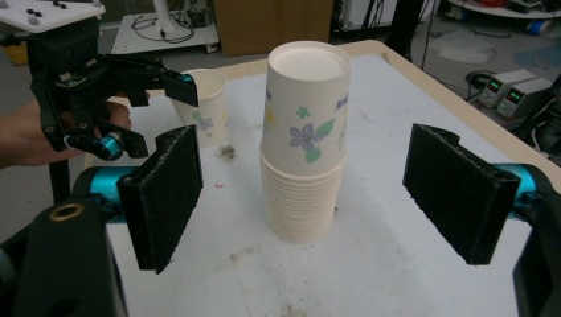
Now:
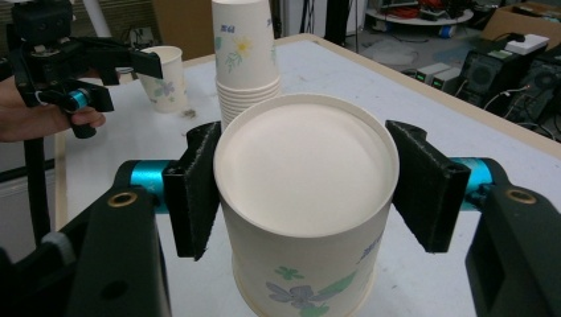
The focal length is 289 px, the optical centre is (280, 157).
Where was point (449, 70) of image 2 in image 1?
[533, 80]
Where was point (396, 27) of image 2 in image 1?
[474, 15]
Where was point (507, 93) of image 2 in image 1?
out of view
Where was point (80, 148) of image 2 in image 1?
hidden
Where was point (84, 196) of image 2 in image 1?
hidden
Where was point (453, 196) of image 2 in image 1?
on the gripper
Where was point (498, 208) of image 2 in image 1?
on the gripper
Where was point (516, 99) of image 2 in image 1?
out of view
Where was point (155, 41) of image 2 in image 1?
[208, 11]
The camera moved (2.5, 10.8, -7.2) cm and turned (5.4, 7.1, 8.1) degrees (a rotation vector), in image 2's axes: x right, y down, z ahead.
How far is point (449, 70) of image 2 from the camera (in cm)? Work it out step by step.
In image 1: (533, 80)
Lens distortion: small
With the camera's turn undone = (533, 80) rotated by (-5.4, -7.1, -8.1) degrees = (461, 86)
Disparity in y = 86 − 70 = 16 px
Pixels from centre = 86 − 157 = -71 px
Depth = (focal length × move down − pixels from centre × move ahead) ÷ disparity = (289 × 10.8 − (-71) × (-7.2)) ÷ 16 = (3121.2 − 511.2) ÷ 16 = 2610 ÷ 16 = 163.1 cm
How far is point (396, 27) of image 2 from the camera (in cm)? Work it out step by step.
In image 1: (474, 15)
Lens distortion: small
With the camera's turn undone = (474, 15) rotated by (-5.4, -7.1, -8.1) degrees = (402, 35)
Disparity in y = 35 − 27 = 8 px, too small to triangulate
Depth by eye ≈ 273.4 cm
